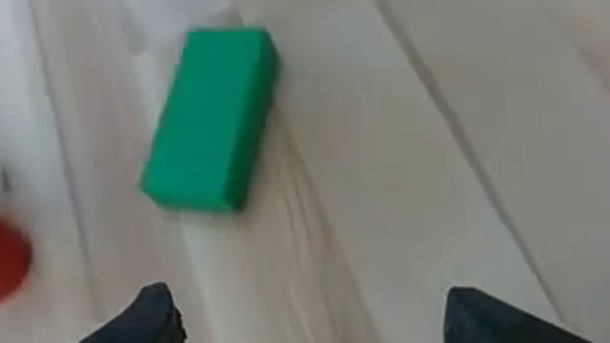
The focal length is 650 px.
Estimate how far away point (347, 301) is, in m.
0.184
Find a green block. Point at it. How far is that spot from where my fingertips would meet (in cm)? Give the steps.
Where the fingertips would meet: at (314, 322), depth: about 11.0 cm
Green block: at (200, 164), depth: about 19.9 cm
Ahead = object depth - fingertip depth = 19.9 - 11.0 = 8.9 cm
Right of the fingertips: about -2.6 cm
Down from the fingertips: about -3.3 cm
Distance = sqrt(ahead^2 + right^2 + down^2) = sqrt(8.9^2 + (-2.6)^2 + (-3.3)^2) = 9.8 cm
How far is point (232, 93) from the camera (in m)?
0.206
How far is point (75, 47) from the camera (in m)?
0.257
